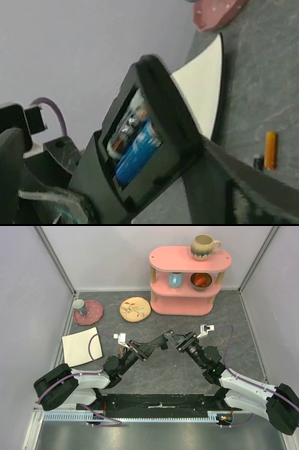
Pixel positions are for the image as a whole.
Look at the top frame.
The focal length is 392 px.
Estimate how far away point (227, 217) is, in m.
0.089
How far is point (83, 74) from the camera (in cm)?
79.7
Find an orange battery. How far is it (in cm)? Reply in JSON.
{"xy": [269, 149], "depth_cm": 43.3}
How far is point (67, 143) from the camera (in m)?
0.294
